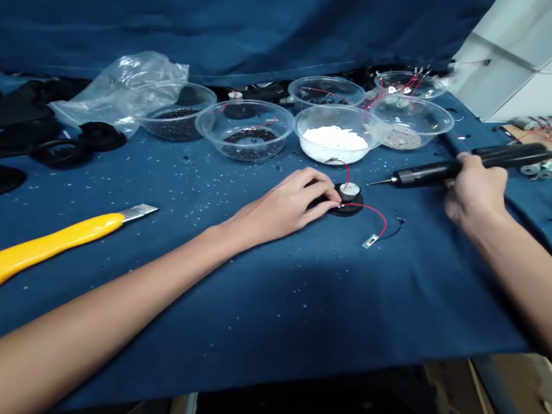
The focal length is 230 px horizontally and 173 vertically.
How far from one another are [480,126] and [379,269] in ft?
1.54

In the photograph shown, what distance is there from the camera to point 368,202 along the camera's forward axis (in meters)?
0.32

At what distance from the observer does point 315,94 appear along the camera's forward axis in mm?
474

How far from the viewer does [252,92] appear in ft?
1.45

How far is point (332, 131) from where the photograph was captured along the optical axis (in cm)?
38.0

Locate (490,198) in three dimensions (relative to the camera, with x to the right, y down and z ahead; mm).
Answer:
(221, -11, 213)

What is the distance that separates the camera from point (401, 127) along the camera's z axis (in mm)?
399

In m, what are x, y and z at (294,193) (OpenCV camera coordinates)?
(0.021, -0.019, 0.248)

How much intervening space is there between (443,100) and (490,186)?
43.2 cm

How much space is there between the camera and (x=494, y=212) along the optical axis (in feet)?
0.68

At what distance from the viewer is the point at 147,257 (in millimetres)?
287

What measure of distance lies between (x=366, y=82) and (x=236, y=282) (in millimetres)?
612

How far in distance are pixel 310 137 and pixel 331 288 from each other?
0.29m

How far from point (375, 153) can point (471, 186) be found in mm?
176

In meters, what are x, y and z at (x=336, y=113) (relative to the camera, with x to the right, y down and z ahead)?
(0.113, -0.229, 0.399)

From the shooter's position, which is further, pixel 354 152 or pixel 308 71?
pixel 308 71

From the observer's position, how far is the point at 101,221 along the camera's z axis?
29.2 centimetres

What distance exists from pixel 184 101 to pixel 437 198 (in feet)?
1.60

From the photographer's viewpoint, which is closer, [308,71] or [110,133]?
[110,133]

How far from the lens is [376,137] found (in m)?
0.38
